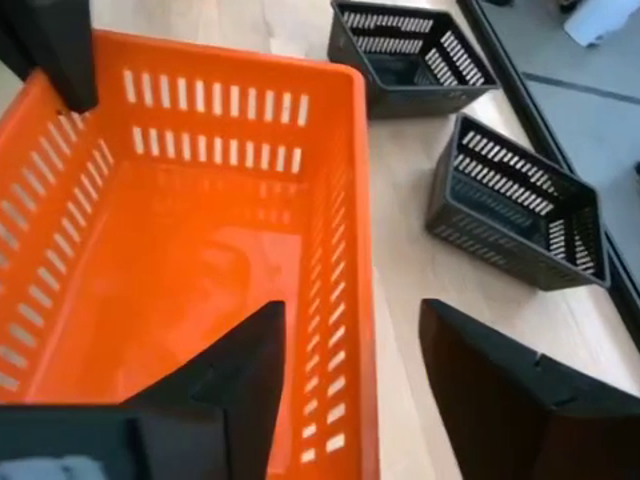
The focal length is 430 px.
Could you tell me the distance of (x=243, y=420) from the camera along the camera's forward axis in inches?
2.57

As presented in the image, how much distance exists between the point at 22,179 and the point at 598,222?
0.41 metres

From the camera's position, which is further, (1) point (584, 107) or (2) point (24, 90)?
(1) point (584, 107)

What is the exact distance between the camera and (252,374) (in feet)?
0.23

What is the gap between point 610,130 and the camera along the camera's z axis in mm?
2357

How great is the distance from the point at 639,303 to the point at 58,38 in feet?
1.56

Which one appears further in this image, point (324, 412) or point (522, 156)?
point (522, 156)

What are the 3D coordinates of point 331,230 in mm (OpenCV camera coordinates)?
(4, -4, 160)

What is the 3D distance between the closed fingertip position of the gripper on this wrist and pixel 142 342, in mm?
93

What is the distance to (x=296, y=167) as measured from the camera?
20.8 cm

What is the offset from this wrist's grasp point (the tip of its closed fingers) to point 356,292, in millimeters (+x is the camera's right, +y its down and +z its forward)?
(2, -5, 9)

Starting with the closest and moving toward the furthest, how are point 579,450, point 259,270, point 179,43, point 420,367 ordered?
1. point 579,450
2. point 179,43
3. point 259,270
4. point 420,367

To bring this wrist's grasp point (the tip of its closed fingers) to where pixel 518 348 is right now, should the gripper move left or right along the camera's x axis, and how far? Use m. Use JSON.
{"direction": "right", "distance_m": 0.027}

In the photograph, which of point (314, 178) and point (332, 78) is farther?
point (314, 178)

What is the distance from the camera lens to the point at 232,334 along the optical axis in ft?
0.27

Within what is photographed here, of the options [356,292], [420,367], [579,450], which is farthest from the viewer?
[420,367]

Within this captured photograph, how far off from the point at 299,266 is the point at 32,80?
0.398ft

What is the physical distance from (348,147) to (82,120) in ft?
0.34

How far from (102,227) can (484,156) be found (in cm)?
33.0

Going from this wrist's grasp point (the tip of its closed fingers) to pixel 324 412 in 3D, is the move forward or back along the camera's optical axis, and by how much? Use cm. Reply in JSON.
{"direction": "forward", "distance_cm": 2.0}

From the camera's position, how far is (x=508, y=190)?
0.41m

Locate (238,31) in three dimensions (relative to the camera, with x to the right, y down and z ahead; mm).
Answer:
(-77, -195, 402)

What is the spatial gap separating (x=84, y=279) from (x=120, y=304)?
0.02 meters

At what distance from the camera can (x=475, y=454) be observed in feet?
0.26

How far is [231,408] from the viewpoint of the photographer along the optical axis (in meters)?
0.06

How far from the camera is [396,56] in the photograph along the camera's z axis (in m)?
0.47

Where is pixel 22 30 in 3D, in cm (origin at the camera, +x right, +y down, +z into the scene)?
(-9.3, -6.6, 13.2)
